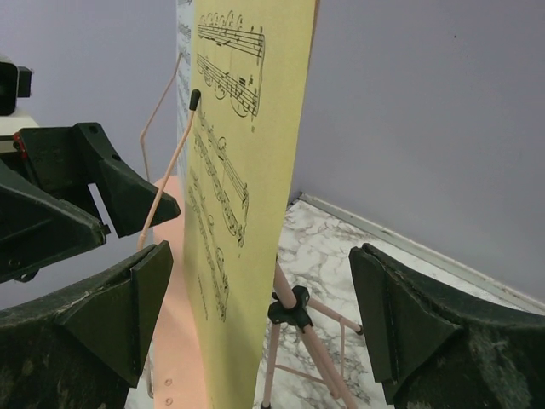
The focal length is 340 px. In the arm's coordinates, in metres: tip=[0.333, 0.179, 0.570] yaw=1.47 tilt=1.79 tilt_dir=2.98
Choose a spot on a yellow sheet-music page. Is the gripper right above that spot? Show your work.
Yellow sheet-music page: pixel (275, 31)
Spot straight below the gripper: (262, 250)
Gap right in the picture ≈ 0.031 m
Gap up in the picture ≈ -0.003 m
Picture right, in the arm's axes = (cos(yaw), sin(yaw)) = (cos(1.47), sin(1.47)) = (0.101, 0.995)
Picture up, in the arm's axes = (-sin(yaw), cos(yaw)) = (-0.995, 0.101)
Move = gap right · picture right + gap up · picture up = 0.031 · (0.101, 0.995) + (-0.003) · (-0.995, 0.101) = (0.006, 0.031) m
Target = tip + move = (0.333, 0.179) + (0.006, 0.031) = (0.339, 0.210) m
Distance to move = √(0.006² + 0.031²) = 0.032 m
Lined up (within 0.02 m)? 0.032 ≥ 0.02, so no
